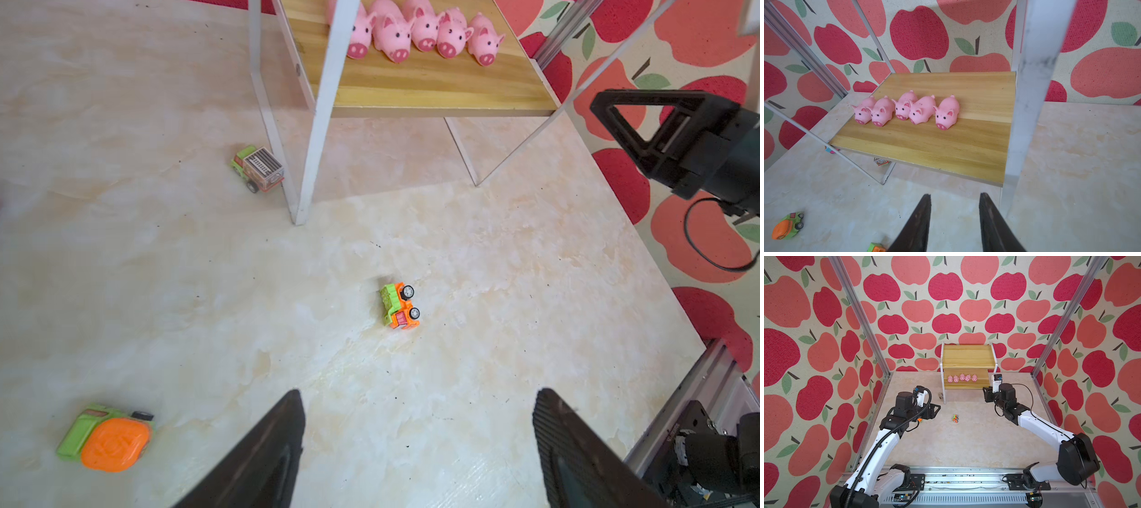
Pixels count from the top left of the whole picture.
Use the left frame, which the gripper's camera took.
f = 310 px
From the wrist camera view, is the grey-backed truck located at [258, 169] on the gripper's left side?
Yes
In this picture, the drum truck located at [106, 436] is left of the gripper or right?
Left
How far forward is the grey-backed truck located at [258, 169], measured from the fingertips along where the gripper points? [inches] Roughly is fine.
9 in
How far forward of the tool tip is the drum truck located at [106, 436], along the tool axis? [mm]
56 mm
